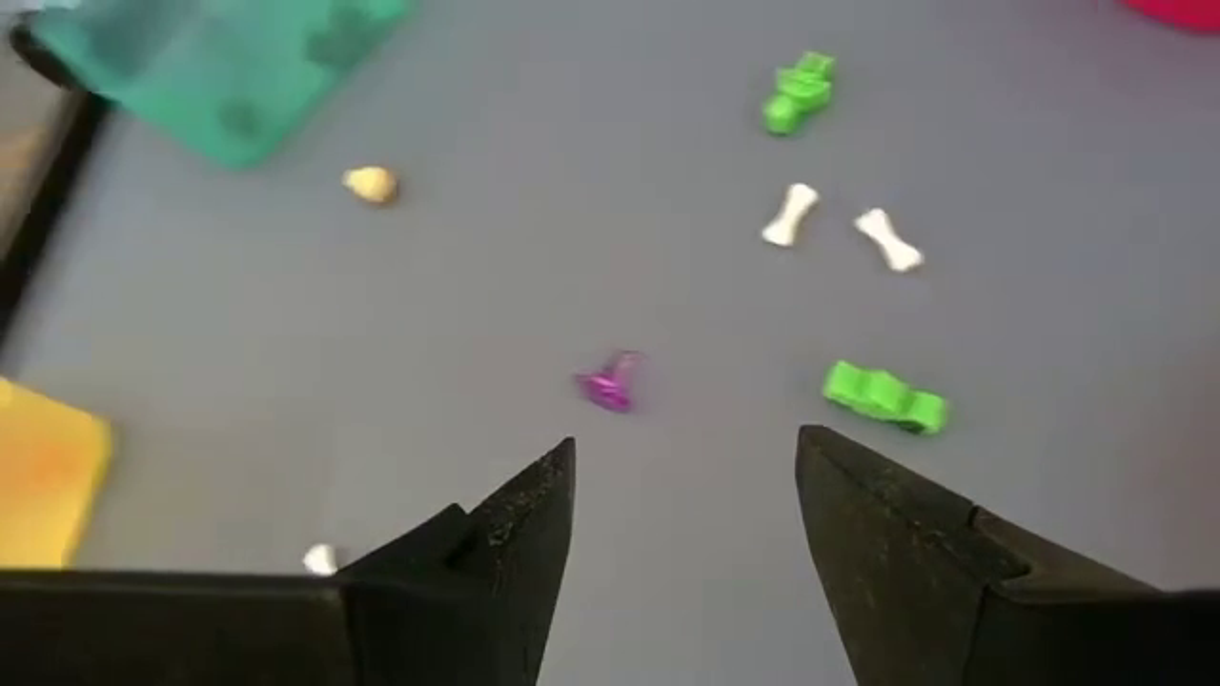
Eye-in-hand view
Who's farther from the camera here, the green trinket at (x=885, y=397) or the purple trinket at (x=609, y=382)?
purple trinket
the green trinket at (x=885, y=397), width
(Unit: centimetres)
1.6
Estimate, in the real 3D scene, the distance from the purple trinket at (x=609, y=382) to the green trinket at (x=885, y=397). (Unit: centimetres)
9.2
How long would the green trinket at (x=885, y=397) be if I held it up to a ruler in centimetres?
3.6
